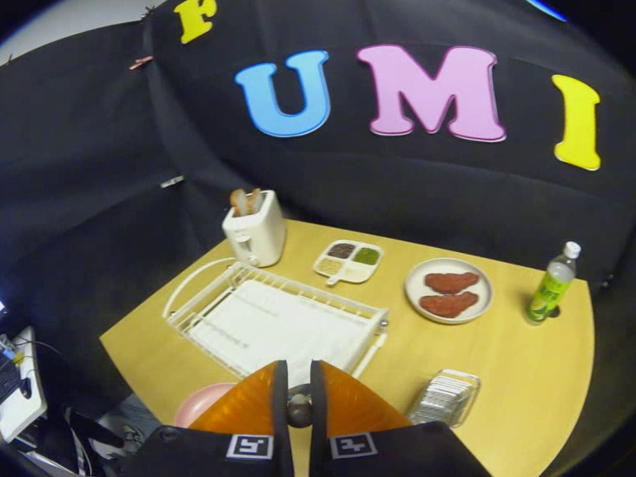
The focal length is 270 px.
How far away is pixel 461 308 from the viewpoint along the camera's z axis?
490 mm

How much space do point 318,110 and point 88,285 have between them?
43.24 inches

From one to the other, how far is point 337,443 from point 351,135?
2.519 feet

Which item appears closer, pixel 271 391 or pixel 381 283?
pixel 271 391

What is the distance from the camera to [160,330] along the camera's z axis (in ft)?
1.833

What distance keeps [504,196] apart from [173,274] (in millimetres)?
1304

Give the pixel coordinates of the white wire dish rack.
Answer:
[278, 322]

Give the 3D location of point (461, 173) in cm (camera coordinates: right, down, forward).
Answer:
(37.6, -20.1, 62.5)

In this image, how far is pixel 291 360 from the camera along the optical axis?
0.450 m

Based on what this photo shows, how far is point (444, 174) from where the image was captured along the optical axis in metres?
0.652

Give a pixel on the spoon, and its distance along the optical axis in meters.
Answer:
(298,414), 0.089 meters

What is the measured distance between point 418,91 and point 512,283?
1.911 feet

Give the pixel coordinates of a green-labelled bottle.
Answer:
(551, 283)

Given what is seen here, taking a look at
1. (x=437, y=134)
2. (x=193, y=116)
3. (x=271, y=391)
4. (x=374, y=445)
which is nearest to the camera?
(x=374, y=445)

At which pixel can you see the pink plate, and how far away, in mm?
[200, 403], 363 mm

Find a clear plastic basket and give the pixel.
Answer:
[445,396]

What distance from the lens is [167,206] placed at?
3.384ft

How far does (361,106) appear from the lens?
63.6 centimetres

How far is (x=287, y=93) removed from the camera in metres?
0.695

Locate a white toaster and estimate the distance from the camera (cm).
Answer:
[255,228], 66.0 cm

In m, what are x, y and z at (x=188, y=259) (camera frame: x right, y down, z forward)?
(-0.599, 0.108, 1.150)

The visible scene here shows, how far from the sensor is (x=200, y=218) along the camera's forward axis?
1.154 m
